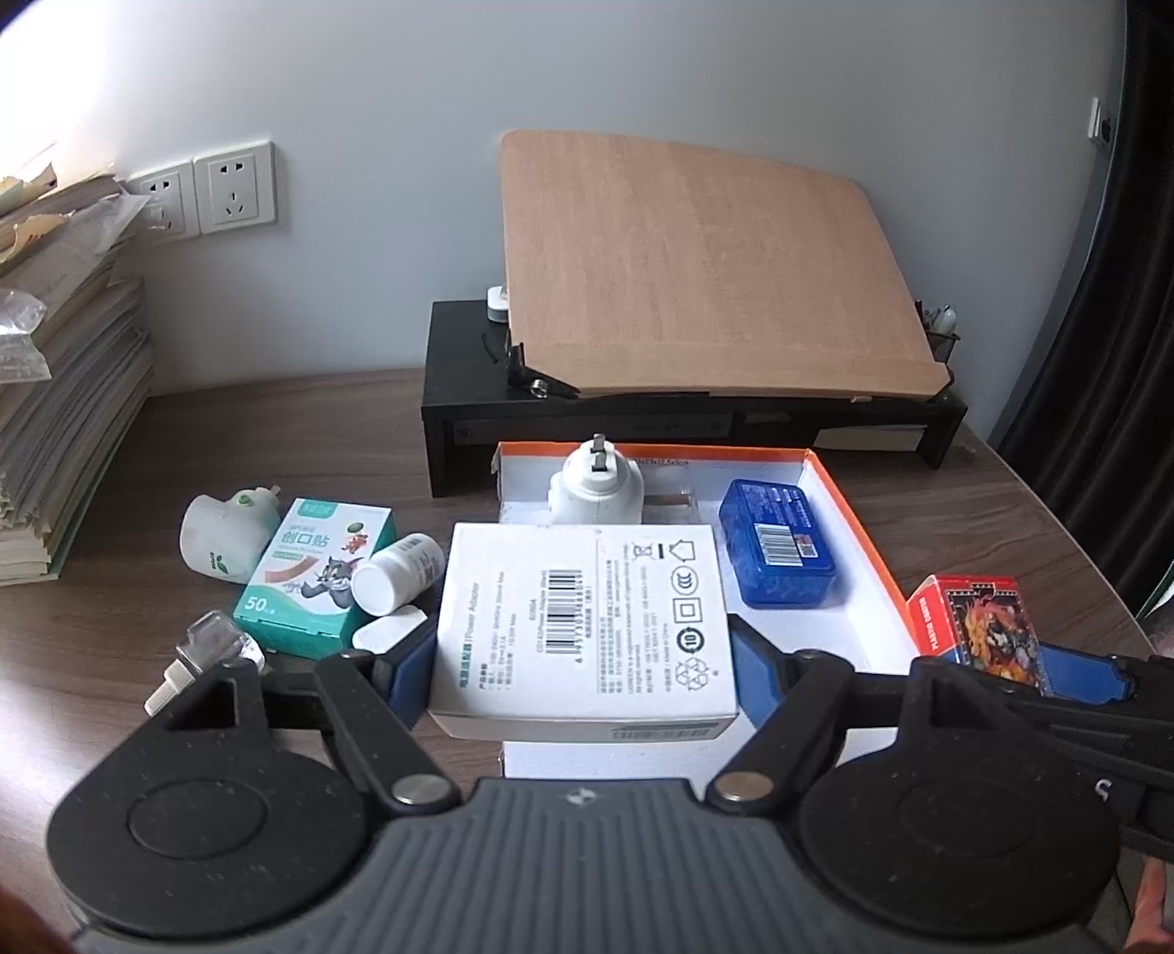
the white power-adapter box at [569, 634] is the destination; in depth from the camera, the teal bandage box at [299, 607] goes closer
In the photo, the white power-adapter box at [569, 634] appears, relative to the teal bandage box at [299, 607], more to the right.
